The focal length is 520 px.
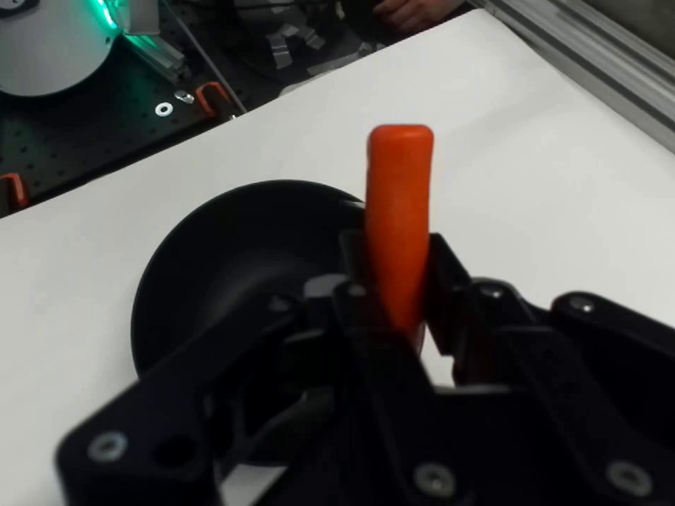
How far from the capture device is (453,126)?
18.63 inches

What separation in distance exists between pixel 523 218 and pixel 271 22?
1.256 ft

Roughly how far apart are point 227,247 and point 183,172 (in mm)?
100

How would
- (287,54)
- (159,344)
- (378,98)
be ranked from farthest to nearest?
1. (287,54)
2. (378,98)
3. (159,344)

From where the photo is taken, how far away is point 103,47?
0.556 m

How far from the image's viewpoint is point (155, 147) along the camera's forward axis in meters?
0.553

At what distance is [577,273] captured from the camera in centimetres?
40.2

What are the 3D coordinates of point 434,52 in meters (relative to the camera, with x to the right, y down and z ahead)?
(0.094, -0.197, 0.513)

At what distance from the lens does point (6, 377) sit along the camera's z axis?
0.363 metres

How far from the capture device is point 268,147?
0.451 metres

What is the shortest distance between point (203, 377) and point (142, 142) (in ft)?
1.677

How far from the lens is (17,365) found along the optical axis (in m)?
0.367

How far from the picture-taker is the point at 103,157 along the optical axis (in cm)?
54.1

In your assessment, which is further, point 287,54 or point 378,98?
point 287,54

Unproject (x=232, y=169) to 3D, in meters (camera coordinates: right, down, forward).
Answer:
(-0.091, -0.073, 0.442)

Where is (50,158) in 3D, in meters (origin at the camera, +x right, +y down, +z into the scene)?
(-0.310, -0.102, 0.540)

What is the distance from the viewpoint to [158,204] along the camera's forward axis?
425mm

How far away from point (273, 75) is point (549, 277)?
0.371 m

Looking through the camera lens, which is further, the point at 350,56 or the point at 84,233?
the point at 350,56

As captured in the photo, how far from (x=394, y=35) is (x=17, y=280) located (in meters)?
0.479

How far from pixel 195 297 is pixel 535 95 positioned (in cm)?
35.7

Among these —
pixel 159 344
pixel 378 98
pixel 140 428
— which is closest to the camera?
pixel 140 428

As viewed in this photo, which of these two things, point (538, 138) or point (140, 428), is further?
point (538, 138)
